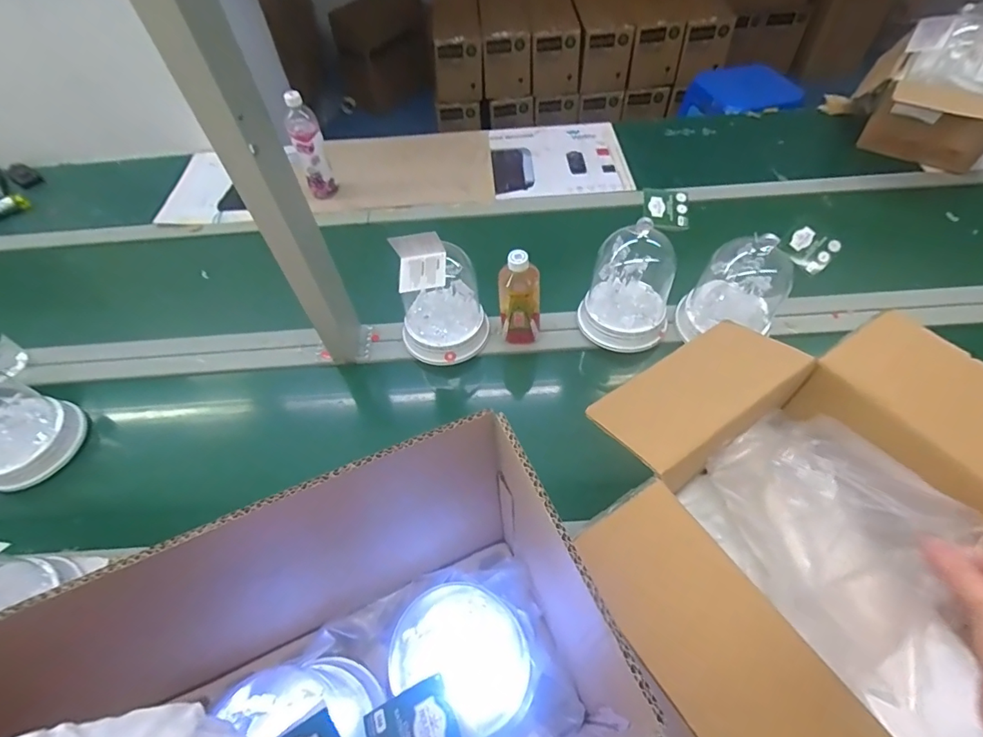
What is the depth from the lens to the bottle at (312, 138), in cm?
109.2
